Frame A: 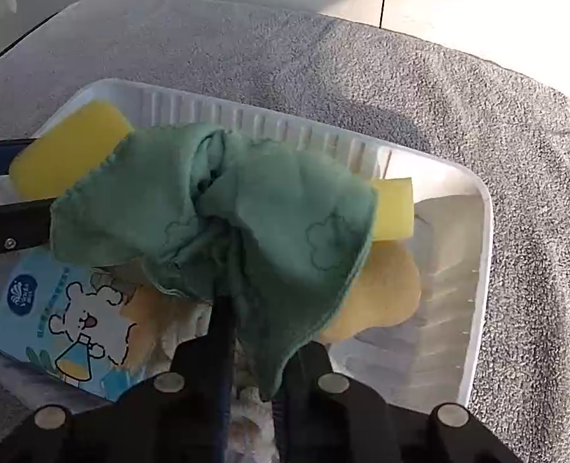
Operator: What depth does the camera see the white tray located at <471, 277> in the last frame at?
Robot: Roughly 165 mm.
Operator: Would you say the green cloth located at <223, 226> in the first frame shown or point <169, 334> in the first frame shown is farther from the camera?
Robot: Point <169, 334> in the first frame shown.
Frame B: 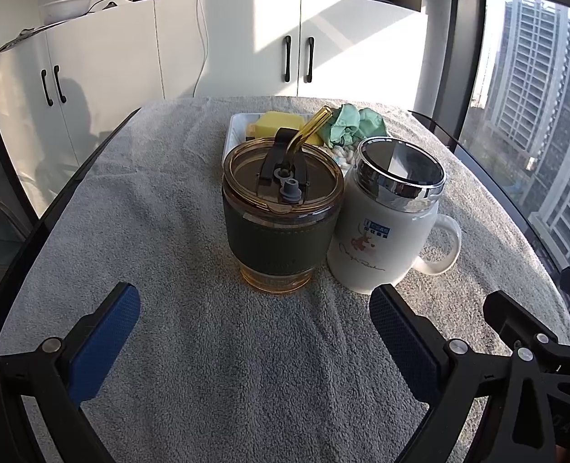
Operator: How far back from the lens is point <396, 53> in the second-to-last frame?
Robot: Roughly 318 mm.
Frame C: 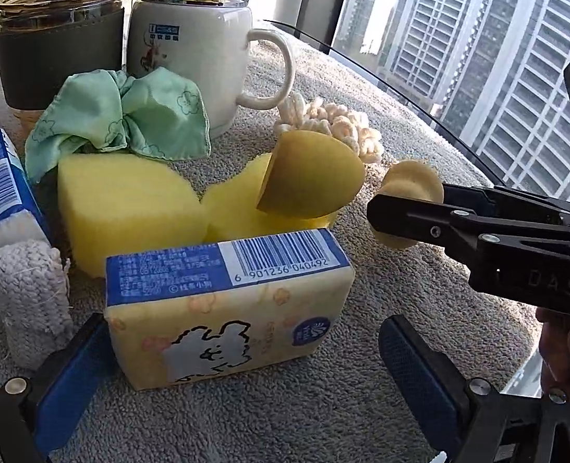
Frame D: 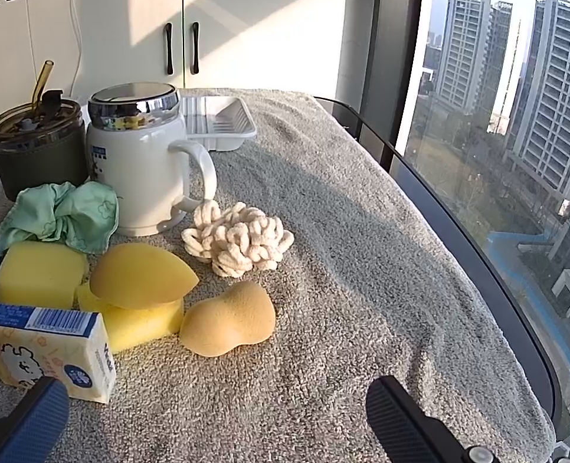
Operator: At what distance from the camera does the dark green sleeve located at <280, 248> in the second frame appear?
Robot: Roughly 190 mm.
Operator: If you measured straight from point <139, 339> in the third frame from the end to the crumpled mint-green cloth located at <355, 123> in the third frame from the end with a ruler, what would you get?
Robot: Roughly 362 mm.
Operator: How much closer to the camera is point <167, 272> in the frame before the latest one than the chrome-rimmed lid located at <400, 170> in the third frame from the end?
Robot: 103 mm.
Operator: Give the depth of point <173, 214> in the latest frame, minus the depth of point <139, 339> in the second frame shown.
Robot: 107 mm.
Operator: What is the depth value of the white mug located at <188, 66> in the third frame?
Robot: Roughly 170 mm.
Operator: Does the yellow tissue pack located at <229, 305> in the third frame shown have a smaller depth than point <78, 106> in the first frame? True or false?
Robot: True.
